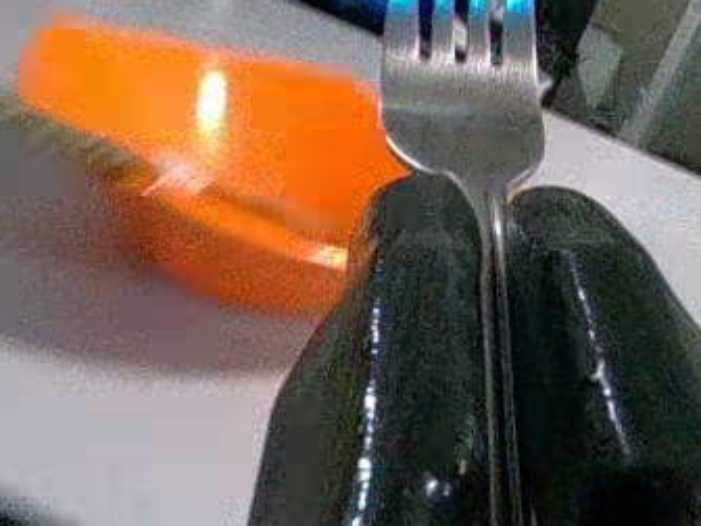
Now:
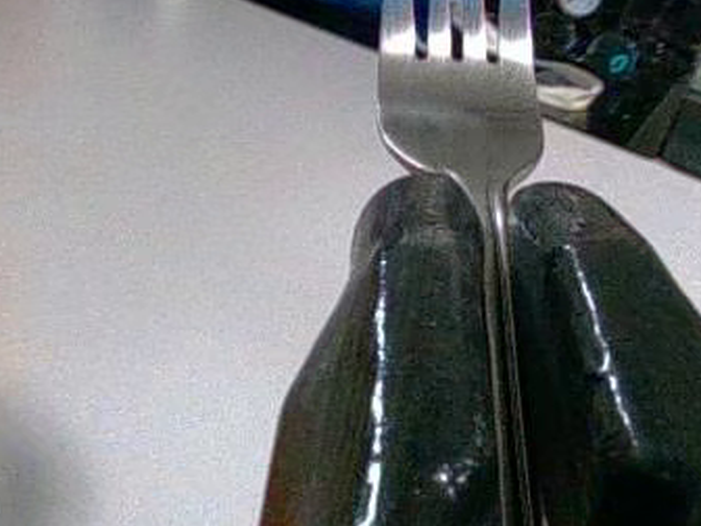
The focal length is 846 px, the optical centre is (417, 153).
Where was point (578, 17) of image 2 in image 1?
hidden
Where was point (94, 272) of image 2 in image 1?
hidden
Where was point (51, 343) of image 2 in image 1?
hidden
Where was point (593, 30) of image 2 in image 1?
hidden
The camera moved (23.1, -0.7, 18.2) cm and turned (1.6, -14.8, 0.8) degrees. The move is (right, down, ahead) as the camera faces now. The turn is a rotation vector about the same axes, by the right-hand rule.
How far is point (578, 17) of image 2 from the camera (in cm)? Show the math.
Match in image 1: hidden, so can't triangulate
Depth ≈ 87.4 cm
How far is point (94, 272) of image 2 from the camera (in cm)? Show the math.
Match in image 1: hidden, so can't triangulate
Depth ≈ 26.8 cm
